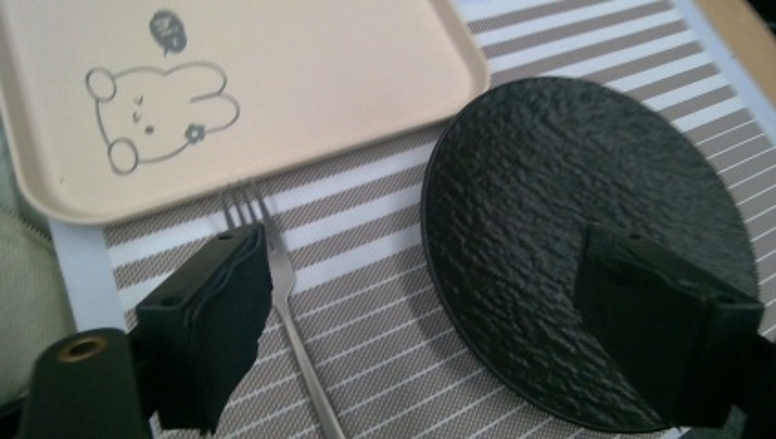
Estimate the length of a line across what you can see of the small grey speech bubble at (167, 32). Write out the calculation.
Physical size ≈ 1.9 cm
Endpoints: (155, 40), (182, 23)
Size in the image = √((182 - 155)² + (40 - 23)²) = 32 px
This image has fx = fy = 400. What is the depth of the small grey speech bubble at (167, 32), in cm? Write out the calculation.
Depth = focal length × physical size / size in the image = 400 × 1.9 / 32 = 23.8 cm
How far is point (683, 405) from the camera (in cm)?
6.7
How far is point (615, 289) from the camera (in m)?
0.082
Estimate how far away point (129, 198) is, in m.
0.205
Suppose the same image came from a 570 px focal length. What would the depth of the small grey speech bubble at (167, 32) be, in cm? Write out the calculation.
Depth = focal length × physical size / size in the image = 570 × 1.9 / 32 = 33.8 cm
